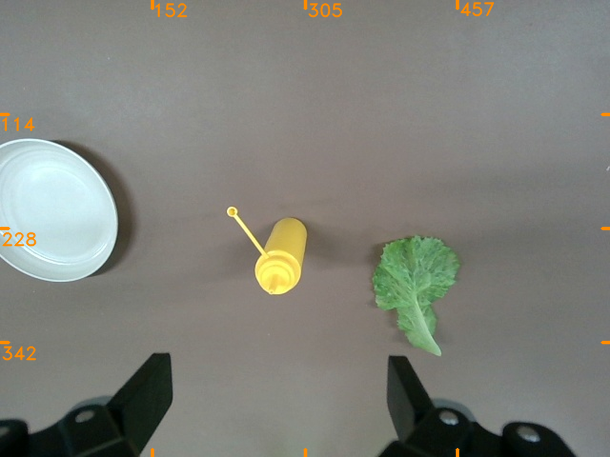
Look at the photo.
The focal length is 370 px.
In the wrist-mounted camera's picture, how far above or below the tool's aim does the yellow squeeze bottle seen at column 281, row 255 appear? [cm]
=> Moving 1.0 centimetres up aligns it.
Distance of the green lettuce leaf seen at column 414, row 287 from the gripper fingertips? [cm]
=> Something like 36.8 centimetres.
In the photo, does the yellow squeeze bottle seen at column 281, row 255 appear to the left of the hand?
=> yes
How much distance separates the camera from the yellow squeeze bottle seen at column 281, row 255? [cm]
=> Around 37.1 centimetres.
